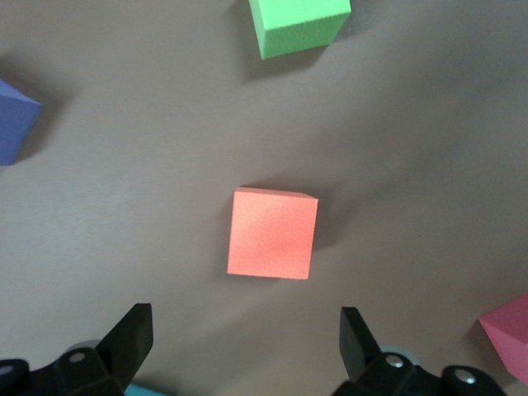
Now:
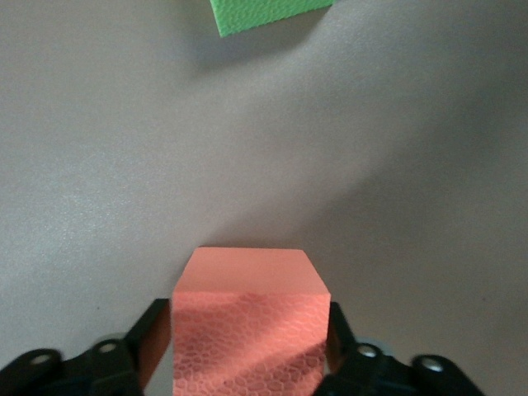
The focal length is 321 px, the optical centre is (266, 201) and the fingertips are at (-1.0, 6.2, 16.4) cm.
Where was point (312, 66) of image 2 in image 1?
[315, 80]
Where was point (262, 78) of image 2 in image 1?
[285, 85]
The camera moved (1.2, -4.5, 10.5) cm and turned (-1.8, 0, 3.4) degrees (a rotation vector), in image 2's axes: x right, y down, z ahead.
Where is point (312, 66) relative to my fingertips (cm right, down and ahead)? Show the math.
In image 1: (315, 80)
Lens distortion: small
With the camera's turn undone = (315, 80) rotated by (1.8, 0, -3.4) degrees = (308, 66)
Disparity in x = 308 - 312 = -4 px, too small to triangulate
Depth by eye ≈ 16.5 cm
Right of the camera = (x - centre x) * depth / focal length = (312 - 266) * 16.5 / 321 = 2.4 cm
Down from the camera = (y - centre y) * depth / focal length = (66 - 201) * 16.5 / 321 = -6.9 cm
From the fingertips = (right, down, depth) - fingertips = (2.4, -6.9, 16.5) - (-1.0, 6.2, 16.4) = (3.4, -13.1, 0.1) cm
Between the fingers? no
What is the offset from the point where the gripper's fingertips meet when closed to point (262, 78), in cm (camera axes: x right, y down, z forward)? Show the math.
In image 1: (285, 85)
Lens distortion: small
With the camera's turn undone = (285, 85) rotated by (1.8, 0, -3.4) degrees = (278, 73)
Disparity in x = 278 - 262 = 16 px
Pixels from centre = 278 - 266 = 12 px
Depth = (focal length * move right - pixels from centre * move ahead) / disparity = (321 * 1.2 - 12 * 10.5) / 16 = (385.2 - 126) / 16 = 259.2 / 16 = 16.2 cm
Right of the camera = (x - centre x) * depth / focal length = (262 - 266) * 16.2 / 321 = -0.2 cm
Down from the camera = (y - centre y) * depth / focal length = (78 - 201) * 16.2 / 321 = -6.2 cm
From the fingertips = (right, down, depth) - fingertips = (-0.2, -6.2, 16.2) - (-1.0, 6.2, 16.4) = (0.8, -12.4, -0.2) cm
Between the fingers? no
